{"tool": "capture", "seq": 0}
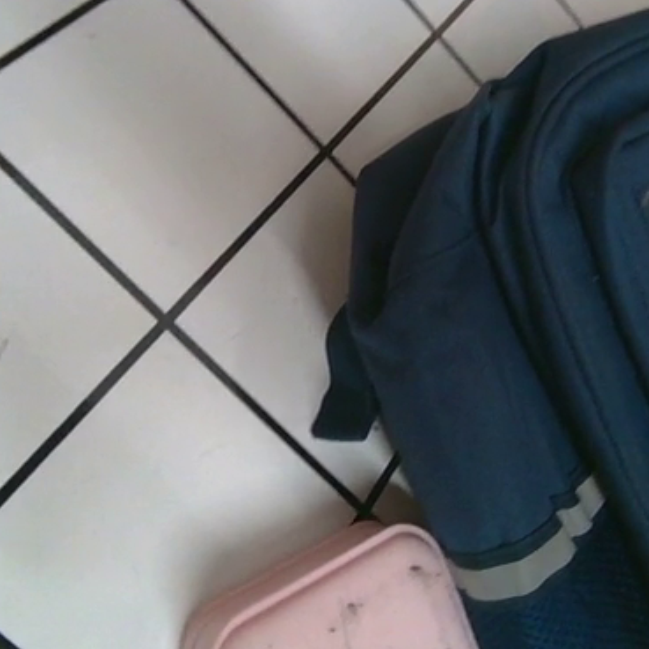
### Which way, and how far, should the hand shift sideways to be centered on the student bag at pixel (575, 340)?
right: 8cm

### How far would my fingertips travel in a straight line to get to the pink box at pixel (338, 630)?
around 16cm

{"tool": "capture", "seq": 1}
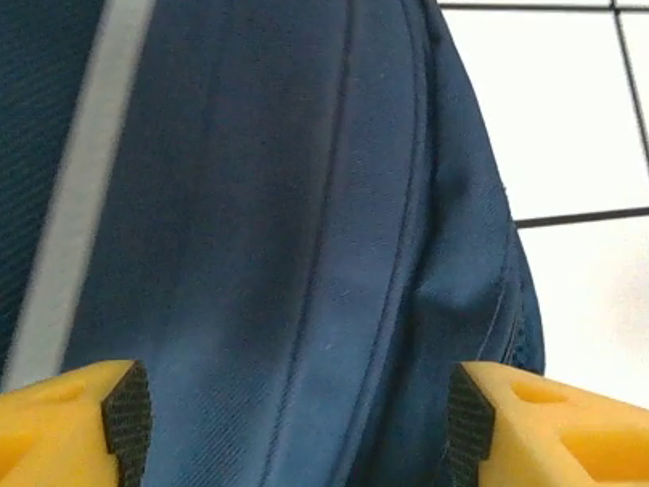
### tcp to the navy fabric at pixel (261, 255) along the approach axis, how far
around 6cm

